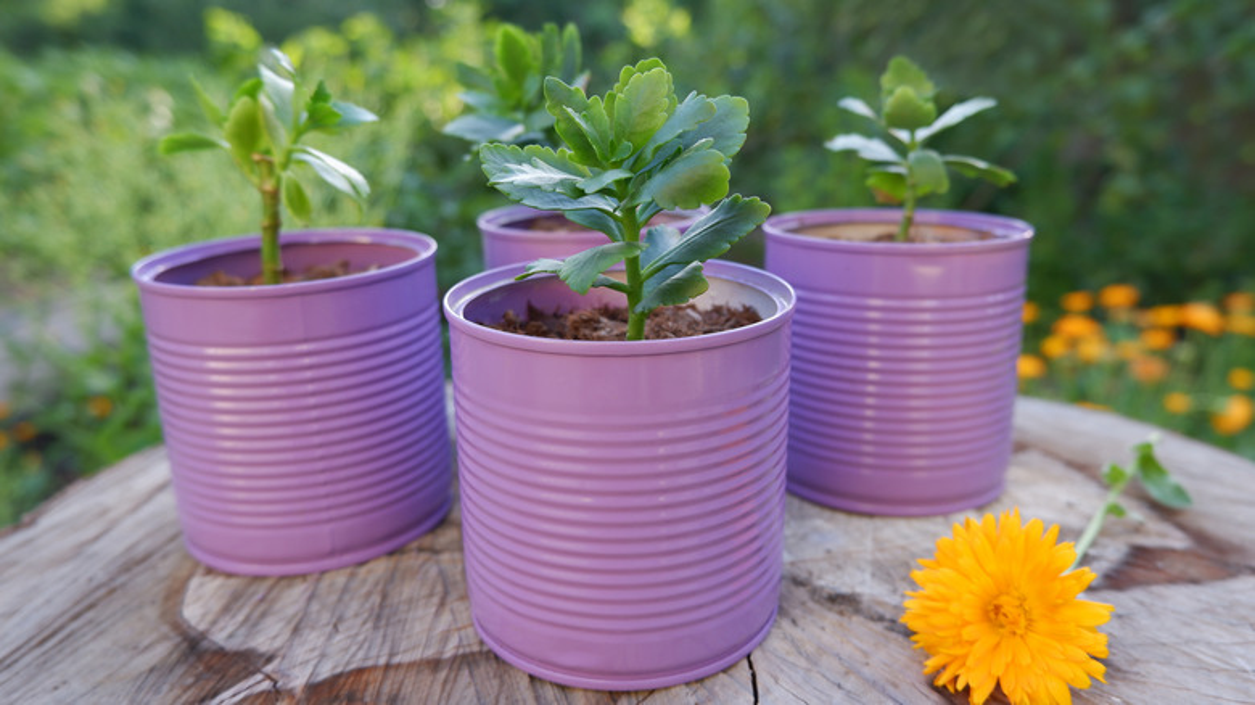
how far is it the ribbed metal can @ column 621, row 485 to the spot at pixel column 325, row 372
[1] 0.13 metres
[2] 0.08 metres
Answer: 1
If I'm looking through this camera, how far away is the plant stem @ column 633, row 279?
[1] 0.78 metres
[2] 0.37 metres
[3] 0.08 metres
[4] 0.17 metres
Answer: 2
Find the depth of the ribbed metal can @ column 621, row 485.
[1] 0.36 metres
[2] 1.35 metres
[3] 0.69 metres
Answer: 1
